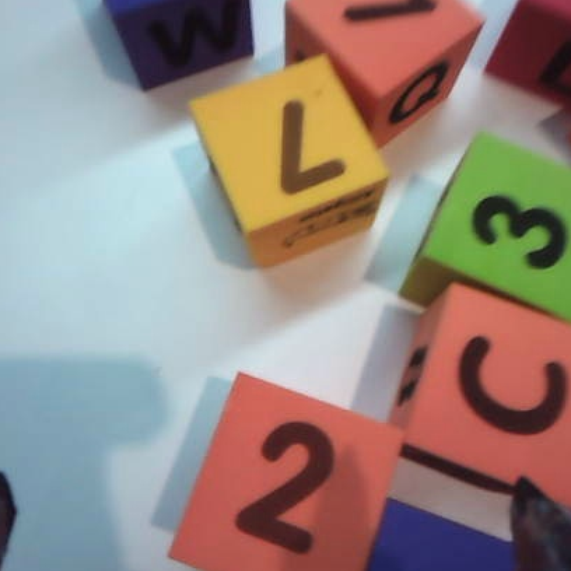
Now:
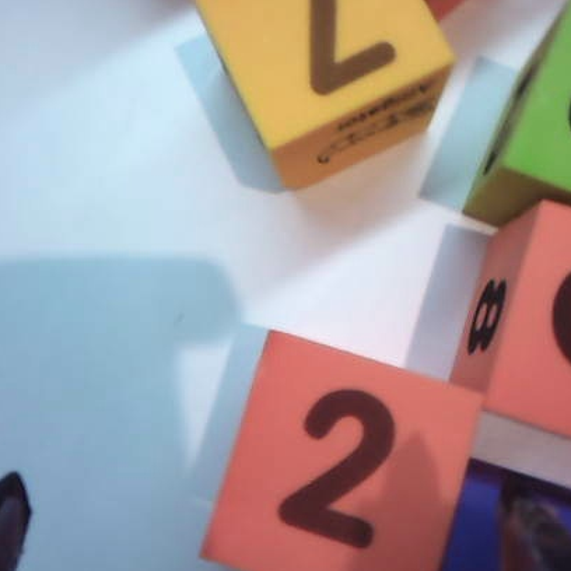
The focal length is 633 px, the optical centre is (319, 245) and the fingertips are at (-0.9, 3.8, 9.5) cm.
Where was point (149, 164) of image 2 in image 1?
[143, 240]
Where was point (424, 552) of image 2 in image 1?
[354, 558]
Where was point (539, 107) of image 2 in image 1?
[450, 214]
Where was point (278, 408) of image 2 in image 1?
[241, 435]
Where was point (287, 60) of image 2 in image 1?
[264, 168]
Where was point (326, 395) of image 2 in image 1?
[281, 426]
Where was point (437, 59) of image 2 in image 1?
[376, 174]
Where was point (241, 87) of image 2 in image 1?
[226, 184]
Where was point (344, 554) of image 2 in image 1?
[288, 558]
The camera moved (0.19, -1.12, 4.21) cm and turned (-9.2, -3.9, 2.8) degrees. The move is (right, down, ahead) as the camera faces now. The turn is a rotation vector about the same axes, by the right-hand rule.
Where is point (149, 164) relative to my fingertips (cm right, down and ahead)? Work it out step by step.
In image 1: (143, 240)
Lens distortion: small
With the camera's turn undone = (143, 240) rotated by (9.2, 3.9, -2.8) degrees = (184, 146)
Disparity in x = 184 − 149 = 35 px
Pixels from centre = 184 − 319 = -135 px
Depth = (focal length × move right − pixels from centre × move ahead) / disparity = (633 × 0.19 − (-135) × 4.21) / 35 = (120.27 − (-568.35)) / 35 = 688.62 / 35 = 19.7 cm
Right of the camera = (x − centre x) × depth / focal length = (149 − 319) × 19.7 / 633 = -5.3 cm
Down from the camera = (y − centre y) × depth / focal length = (164 − 245) × 19.7 / 633 = -2.5 cm
Offset = (right, down, depth) − fingertips = (-5.3, -2.5, 19.7) − (-0.9, 3.8, 9.5) = (-4.4, -6.3, 10.2) cm
Would closing now pinch that exact spot? no
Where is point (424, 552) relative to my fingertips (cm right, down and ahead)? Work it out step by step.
In image 1: (354, 558)
Lens distortion: small
With the camera's turn undone = (354, 558) rotated by (9.2, 3.9, -2.8) degrees = (406, 439)
Disparity in y = 439 − 552 = -113 px
Pixels from centre = 439 − 245 = 194 px
Depth = (focal length × move down − pixels from centre × move ahead) / disparity = (633 × (-1.12) − 194 × 4.21) / (-113) = (-708.96 − 816.74) / (-113) = -1525.7 / (-113) = 13.5 cm
Right of the camera = (x − centre x) × depth / focal length = (424 − 319) × 13.5 / 633 = 2.2 cm
Down from the camera = (y − centre y) × depth / focal length = (552 − 245) × 13.5 / 633 = 6.5 cm
Offset = (right, down, depth) − fingertips = (2.2, 6.5, 13.5) − (-0.9, 3.8, 9.5) = (3.1, 2.7, 4.0) cm
Would closing now pinch that exact spot? no
